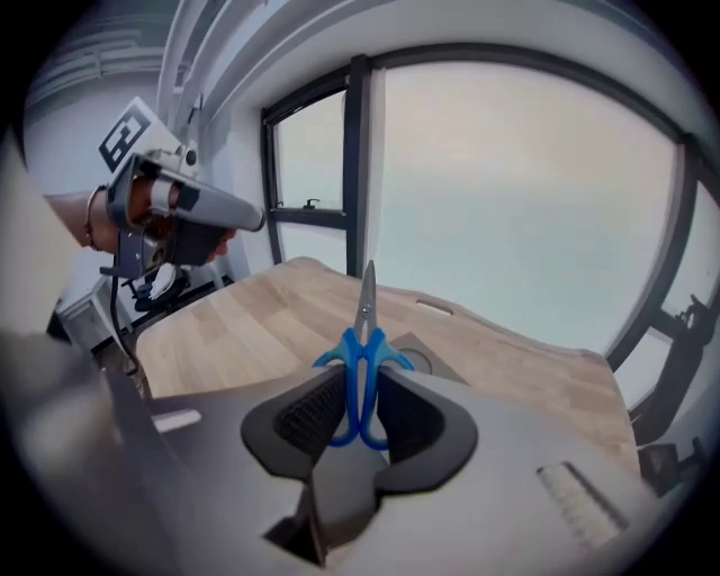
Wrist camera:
The spot at pixel x=311, y=245 has a depth from the camera of 122.8 centimeters.
The scene depth at the spot at pixel x=435, y=255 is 81.2 centimeters.
Depth-wise, the spot at pixel x=276, y=186 exceeds the spot at pixel x=514, y=242 by 65.3 centimeters.
The image puts the spot at pixel x=257, y=161 at a depth of 106.8 centimeters.
